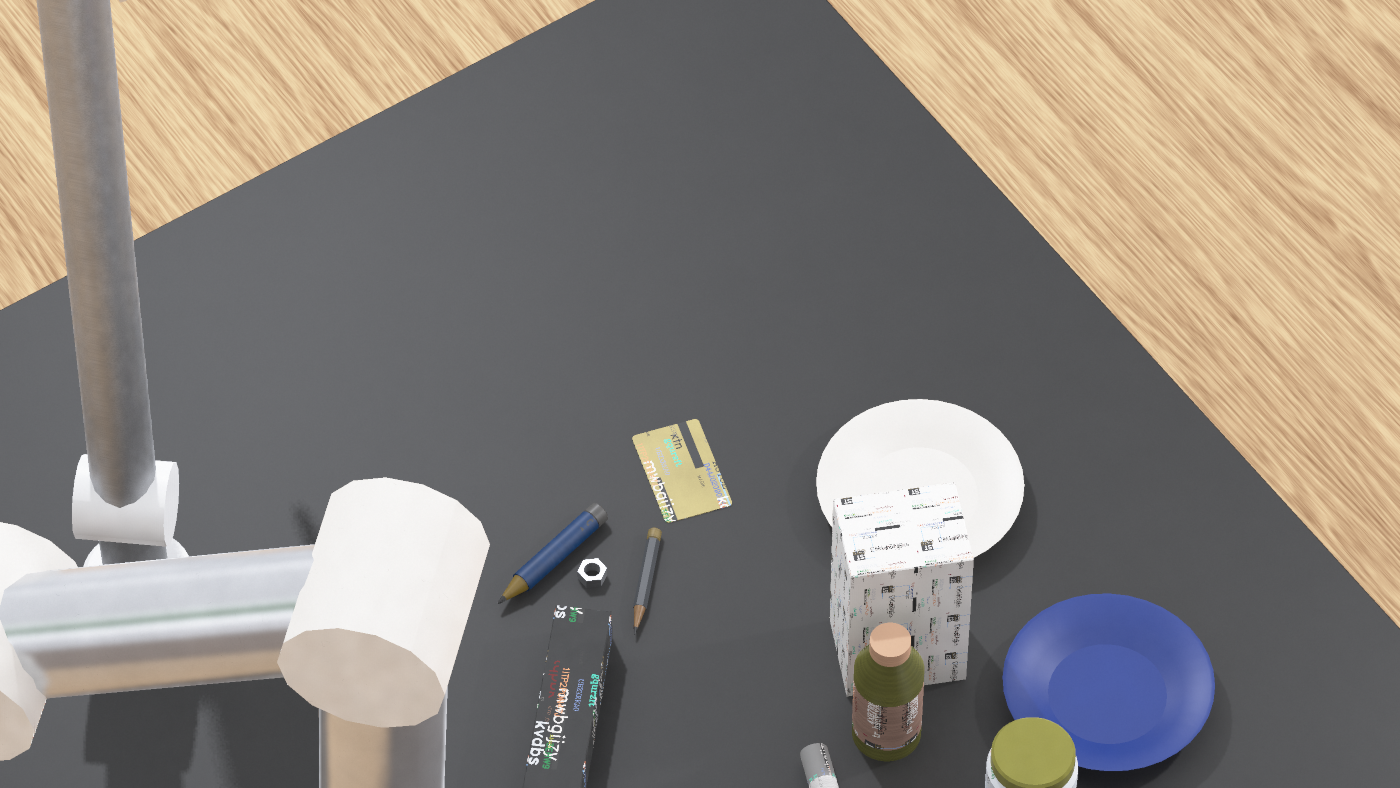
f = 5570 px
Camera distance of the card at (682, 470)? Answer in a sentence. The card at (682, 470) sits about 4.27 metres away.
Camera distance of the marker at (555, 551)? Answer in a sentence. The marker at (555, 551) sits about 4.20 metres away.
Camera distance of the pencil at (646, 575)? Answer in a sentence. The pencil at (646, 575) sits about 4.20 metres away.
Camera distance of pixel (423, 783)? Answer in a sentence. Pixel (423, 783) sits about 3.58 metres away.
